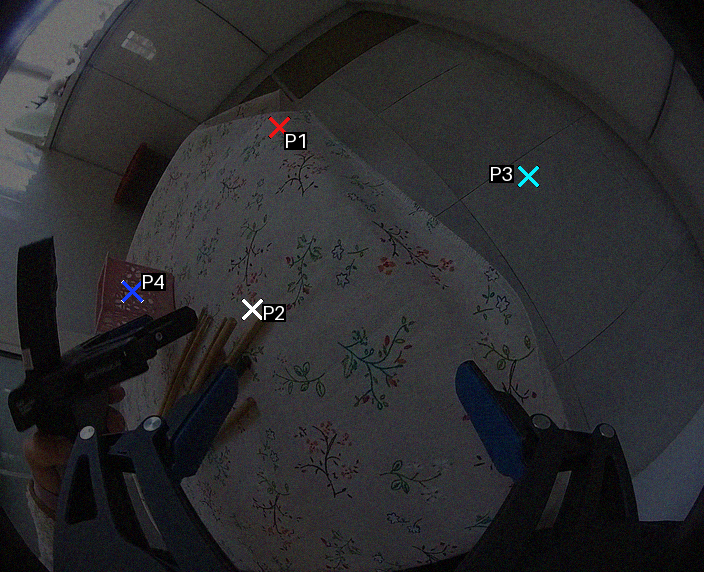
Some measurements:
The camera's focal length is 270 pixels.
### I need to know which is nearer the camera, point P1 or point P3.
Point P1.

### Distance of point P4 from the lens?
23.8 centimeters.

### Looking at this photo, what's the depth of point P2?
20.6 centimeters.

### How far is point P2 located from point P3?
43.8 centimeters.

